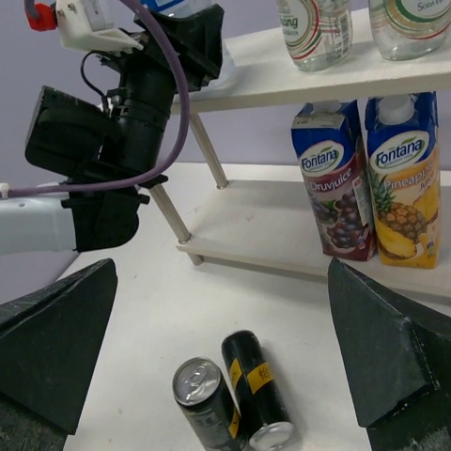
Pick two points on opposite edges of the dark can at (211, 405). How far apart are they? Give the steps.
Actual span ≈ 5.4 cm
Edges: (187, 417), (232, 397)
Apparent span = sqrt((232 - 187)^2 + (417 - 397)^2) = 49 px
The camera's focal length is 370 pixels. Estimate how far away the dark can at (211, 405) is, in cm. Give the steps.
Depth = focal length * actual span / apparent span = 370 * 5.4 / 49 = 40.8 cm
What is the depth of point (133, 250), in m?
0.848
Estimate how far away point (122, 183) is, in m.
0.361
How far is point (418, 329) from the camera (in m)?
0.079
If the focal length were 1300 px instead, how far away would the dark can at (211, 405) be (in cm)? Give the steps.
Depth = focal length * actual span / apparent span = 1300 * 5.4 / 49 = 143.3 cm
